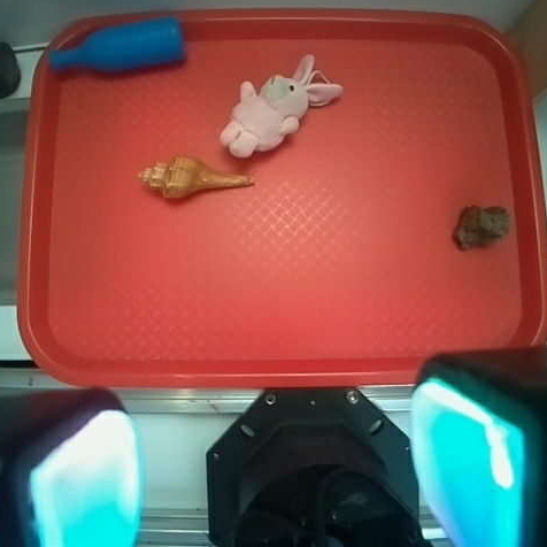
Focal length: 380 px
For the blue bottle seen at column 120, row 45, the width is 3.4 cm.
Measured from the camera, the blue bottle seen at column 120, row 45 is 28.5 cm away.
